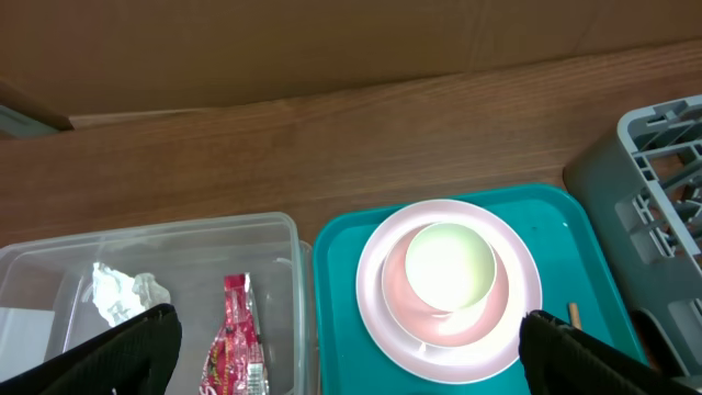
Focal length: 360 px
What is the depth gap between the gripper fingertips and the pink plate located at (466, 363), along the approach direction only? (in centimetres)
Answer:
around 16.7 cm
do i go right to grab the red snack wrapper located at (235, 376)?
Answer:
no
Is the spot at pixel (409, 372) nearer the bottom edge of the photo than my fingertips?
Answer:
yes
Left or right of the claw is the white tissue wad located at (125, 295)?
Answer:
left
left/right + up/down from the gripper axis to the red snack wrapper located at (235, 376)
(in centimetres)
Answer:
left: 11.7 cm / down: 24.6 cm
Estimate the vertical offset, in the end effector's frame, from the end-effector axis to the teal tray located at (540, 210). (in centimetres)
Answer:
down: 11.6 cm
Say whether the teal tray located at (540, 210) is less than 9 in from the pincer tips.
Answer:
no
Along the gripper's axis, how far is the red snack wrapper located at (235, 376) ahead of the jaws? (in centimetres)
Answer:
around 17.0 cm
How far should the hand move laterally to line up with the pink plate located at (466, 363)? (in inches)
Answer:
right: 4.4 in
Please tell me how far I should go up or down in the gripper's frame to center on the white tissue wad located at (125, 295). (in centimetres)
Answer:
down: 17.5 cm
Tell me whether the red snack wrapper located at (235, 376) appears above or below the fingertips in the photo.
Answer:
below
